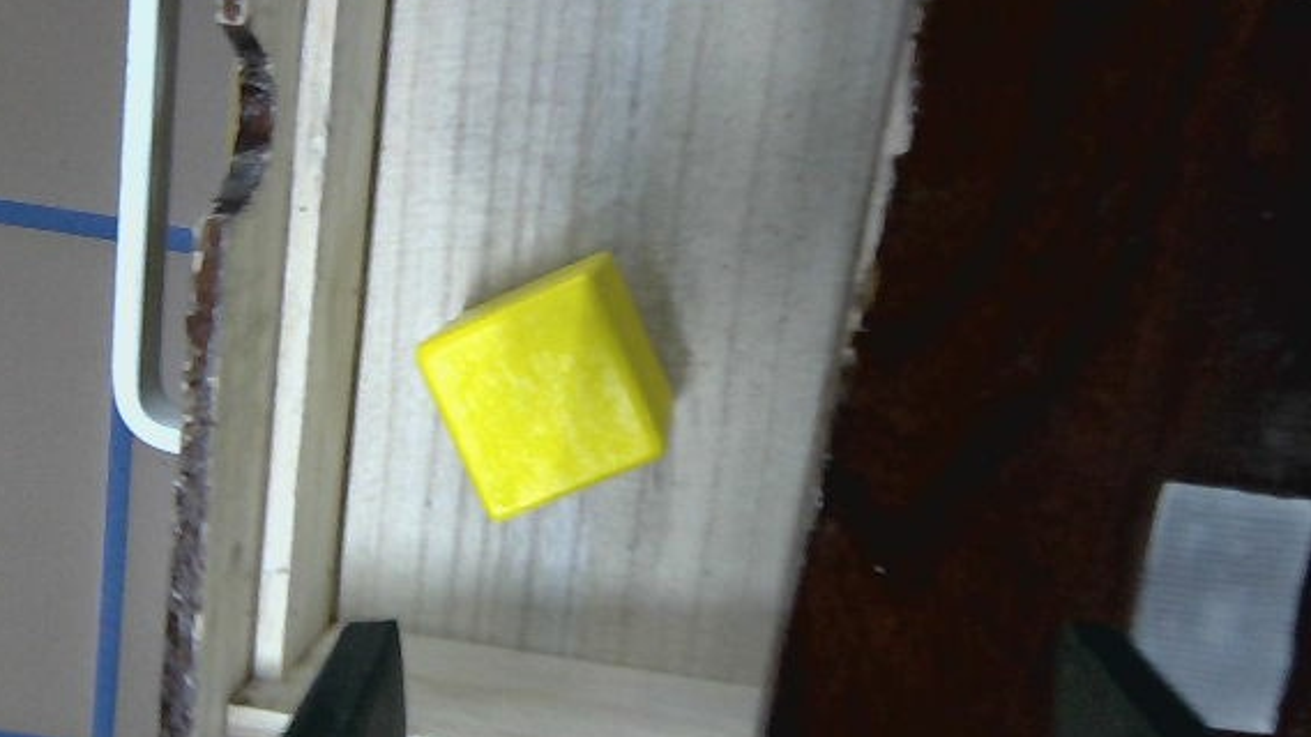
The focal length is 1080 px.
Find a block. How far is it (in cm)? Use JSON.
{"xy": [549, 383], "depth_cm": 26.0}
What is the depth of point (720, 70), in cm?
29.0
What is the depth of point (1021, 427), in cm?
21.5
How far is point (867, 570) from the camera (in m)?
0.222
